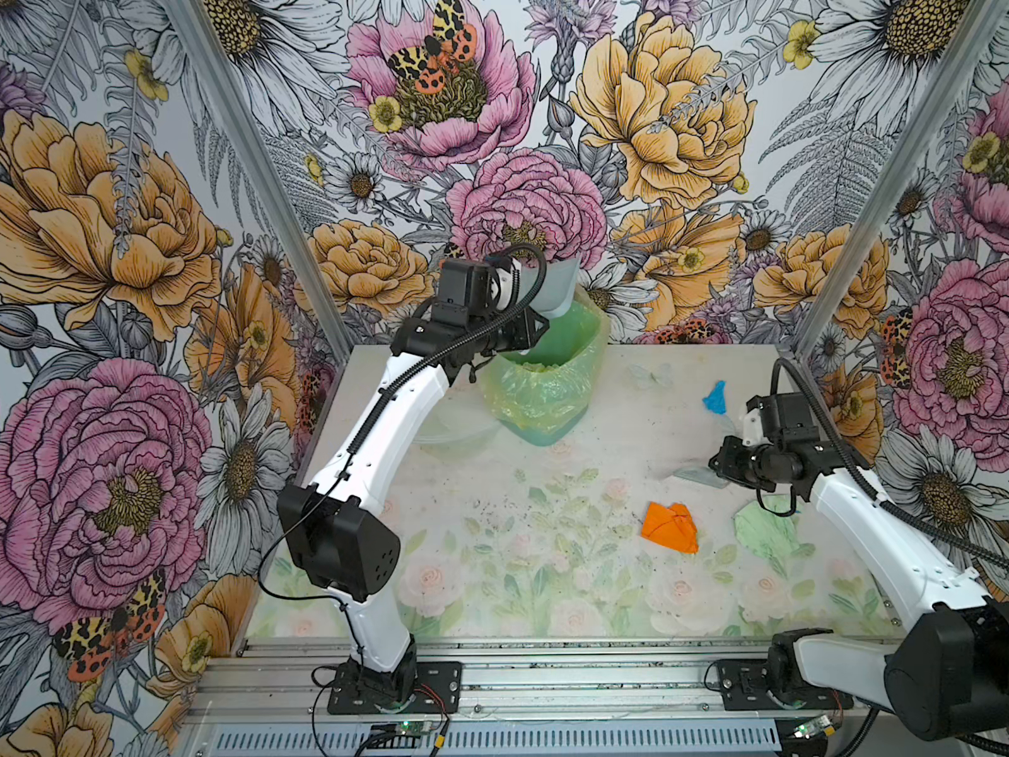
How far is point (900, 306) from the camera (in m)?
0.93
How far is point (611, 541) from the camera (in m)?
0.91
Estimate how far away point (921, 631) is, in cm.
42.0
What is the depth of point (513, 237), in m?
1.03
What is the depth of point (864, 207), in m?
0.99
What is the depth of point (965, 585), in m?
0.44
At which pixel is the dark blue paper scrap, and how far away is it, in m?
(716, 402), 1.120 m
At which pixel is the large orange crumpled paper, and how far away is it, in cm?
(673, 527), 92.2 cm
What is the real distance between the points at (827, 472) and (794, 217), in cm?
66.4
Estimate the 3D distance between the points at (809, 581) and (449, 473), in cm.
72.0
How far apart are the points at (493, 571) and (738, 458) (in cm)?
47.4
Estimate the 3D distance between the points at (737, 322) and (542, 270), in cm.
79.0
